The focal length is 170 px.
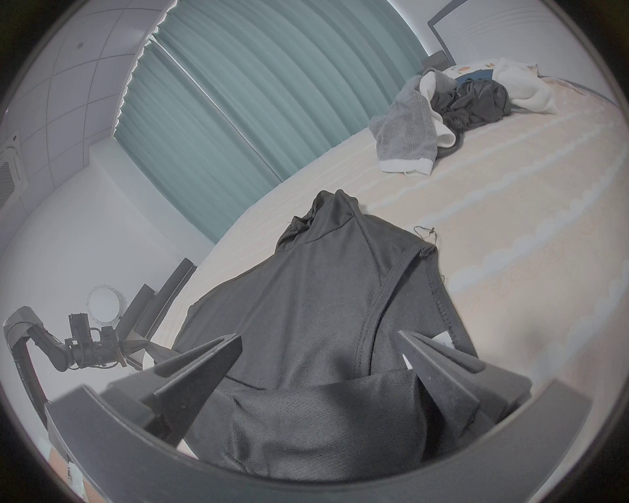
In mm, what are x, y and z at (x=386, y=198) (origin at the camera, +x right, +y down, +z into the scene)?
(105, -75, 228)

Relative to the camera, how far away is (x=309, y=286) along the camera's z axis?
7.73 inches

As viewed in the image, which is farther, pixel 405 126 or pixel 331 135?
pixel 331 135

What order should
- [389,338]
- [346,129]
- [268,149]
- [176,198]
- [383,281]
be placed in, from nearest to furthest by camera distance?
[389,338] < [383,281] < [346,129] < [268,149] < [176,198]

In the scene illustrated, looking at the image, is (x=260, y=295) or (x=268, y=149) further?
(x=268, y=149)

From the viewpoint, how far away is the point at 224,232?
231.9 cm

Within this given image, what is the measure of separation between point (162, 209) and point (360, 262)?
2.885 m

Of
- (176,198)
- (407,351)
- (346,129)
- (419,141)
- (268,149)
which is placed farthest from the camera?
(176,198)

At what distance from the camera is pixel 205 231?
7.714ft

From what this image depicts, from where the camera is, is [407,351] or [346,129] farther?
[346,129]

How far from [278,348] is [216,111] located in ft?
6.506

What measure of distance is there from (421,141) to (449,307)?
255mm

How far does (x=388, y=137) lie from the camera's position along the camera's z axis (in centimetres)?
26.1

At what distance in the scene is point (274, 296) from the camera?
0.228m

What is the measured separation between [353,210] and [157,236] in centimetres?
273.2

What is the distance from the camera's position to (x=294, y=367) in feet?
0.429

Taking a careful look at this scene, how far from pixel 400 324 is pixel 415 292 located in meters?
0.027

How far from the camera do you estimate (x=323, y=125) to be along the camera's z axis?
122.9 cm

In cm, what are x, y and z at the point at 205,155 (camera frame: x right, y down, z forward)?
(-119.3, -105.5, 152.0)

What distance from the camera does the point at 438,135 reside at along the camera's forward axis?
190 millimetres

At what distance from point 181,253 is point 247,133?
6.038ft

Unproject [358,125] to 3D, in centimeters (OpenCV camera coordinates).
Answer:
(36.8, -103.3, 117.8)

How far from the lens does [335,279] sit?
17.9 cm
